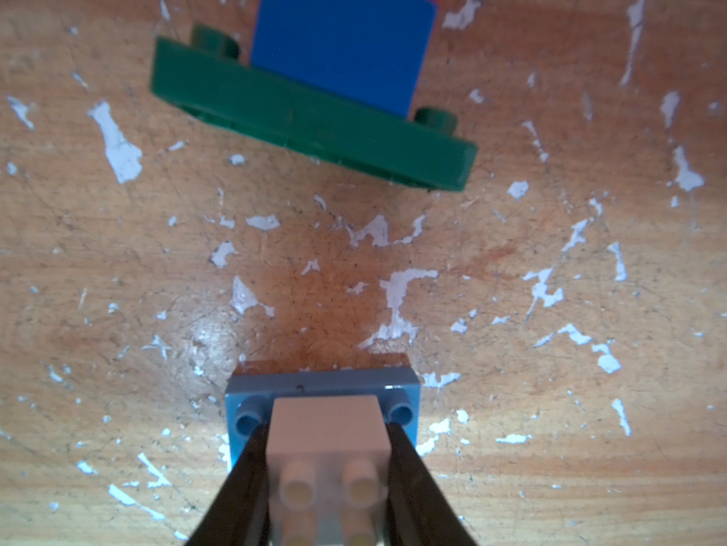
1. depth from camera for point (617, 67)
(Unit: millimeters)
100 mm.
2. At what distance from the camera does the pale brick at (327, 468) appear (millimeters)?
74 mm.
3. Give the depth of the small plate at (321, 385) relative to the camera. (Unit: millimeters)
98 mm.
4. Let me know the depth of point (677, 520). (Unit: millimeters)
162 mm.
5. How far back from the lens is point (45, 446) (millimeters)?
96 mm.
